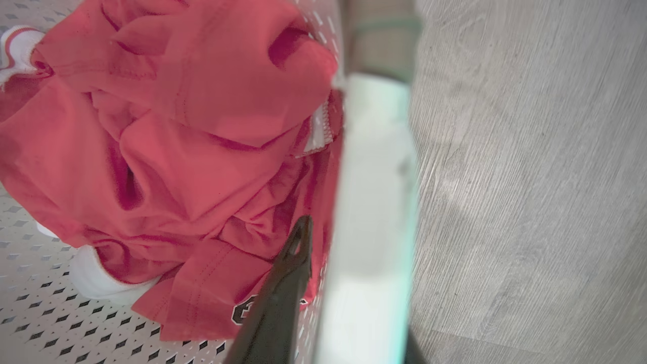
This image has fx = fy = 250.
> How far from the camera would you say the spot at (507, 166) is (inches)? Reply in plain English.
Measured from the camera, the spot at (507, 166) is 12.6 inches away.
> distance from the spot at (507, 166) to the spot at (487, 262) (inches)? Reply in plain English.
The real-world distance between the spot at (507, 166) and the spot at (487, 262) is approximately 5.3 inches.
> Would you say the spot at (481, 280) or the spot at (67, 45) is farther from the camera? Reply in plain English.
Measured from the camera, the farther of the spot at (481, 280) and the spot at (67, 45) is the spot at (481, 280).
> Tell me how far it is between the spot at (67, 67) and the spot at (472, 144). Report lengths in inches. Reply in plain English.
A string stretched from the spot at (67, 67) to the spot at (472, 144) would measure 15.2 inches.
> Which is more close to camera, the spot at (93, 185) or the spot at (472, 144)? Reply in plain English.
Looking at the spot at (93, 185) and the spot at (472, 144), the camera sits closer to the spot at (93, 185).
> Depth-wise, the spot at (67, 67) or the spot at (487, 262): which comes first? Reply in plain English.
Checking the spot at (67, 67) against the spot at (487, 262), the one with less depth is the spot at (67, 67).
